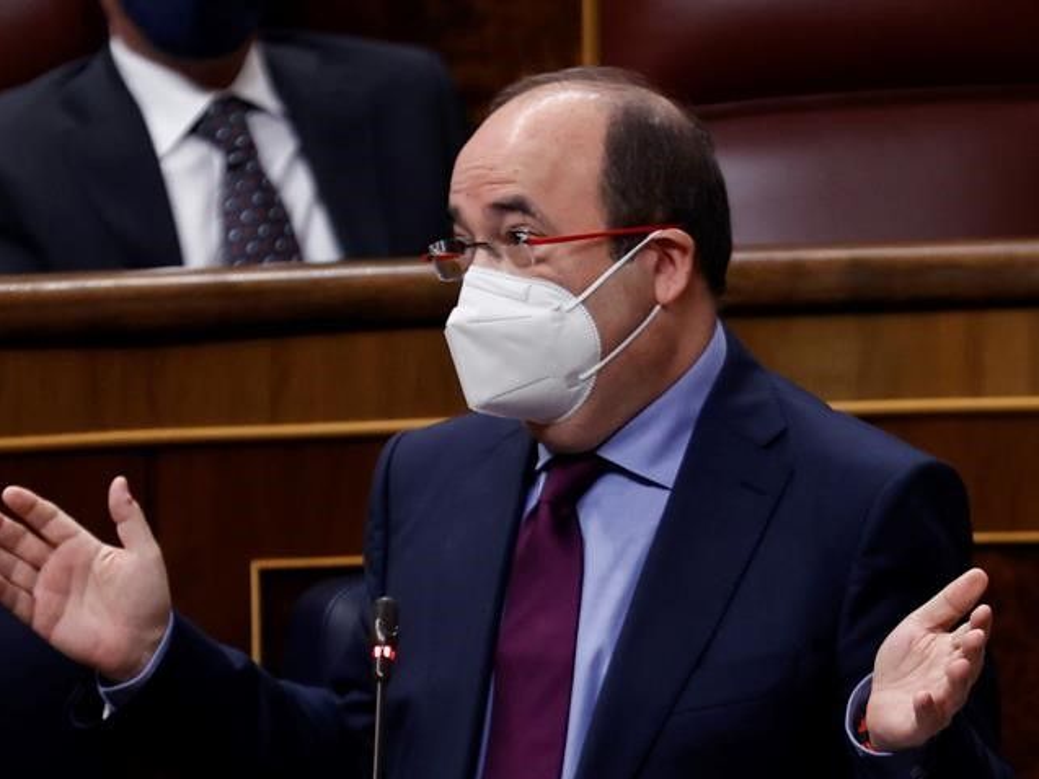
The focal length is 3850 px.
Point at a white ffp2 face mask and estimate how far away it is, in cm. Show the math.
Location: (529, 343)
Endpoints: (454, 359), (658, 313)
Apparent size = sqrt((658 - 454)^2 + (359 - 313)^2) = 209 px
Real size: about 12.9 cm
Distance = focal length * real size / apparent size = 3850 * 12.9 / 209 = 237.6 cm
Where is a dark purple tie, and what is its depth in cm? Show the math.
Location: (247, 191)
Endpoints: (219, 98), (268, 261)
Apparent size = sqrt((268 - 219)^2 + (261 - 98)^2) = 170 px
Real size: about 14.6 cm
Distance = focal length * real size / apparent size = 3850 * 14.6 / 170 = 330.6 cm
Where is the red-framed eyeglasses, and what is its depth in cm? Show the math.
Location: (514, 246)
Endpoints: (421, 259), (676, 224)
Apparent size = sqrt((676 - 421)^2 + (259 - 224)^2) = 257 px
Real size: about 16.0 cm
Distance = focal length * real size / apparent size = 3850 * 16.0 / 257 = 239.7 cm
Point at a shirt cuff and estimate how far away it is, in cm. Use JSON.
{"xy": [883, 761], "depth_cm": 216.9}
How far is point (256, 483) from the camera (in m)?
2.74
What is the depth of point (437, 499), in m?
2.47
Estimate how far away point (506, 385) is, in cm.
236.2
